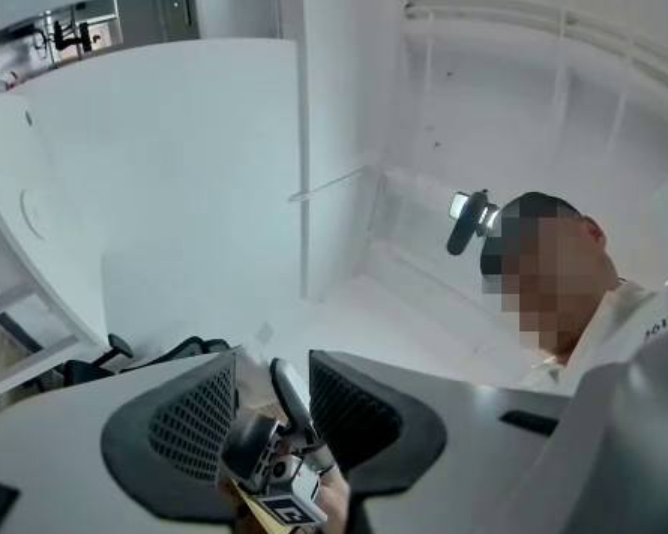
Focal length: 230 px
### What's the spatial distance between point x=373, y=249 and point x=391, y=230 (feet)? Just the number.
1.1

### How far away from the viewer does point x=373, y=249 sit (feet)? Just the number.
9.5

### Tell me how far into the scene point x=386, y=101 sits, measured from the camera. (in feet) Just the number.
5.9

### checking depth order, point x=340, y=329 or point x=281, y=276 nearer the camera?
point x=281, y=276

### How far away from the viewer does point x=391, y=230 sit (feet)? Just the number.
8.8

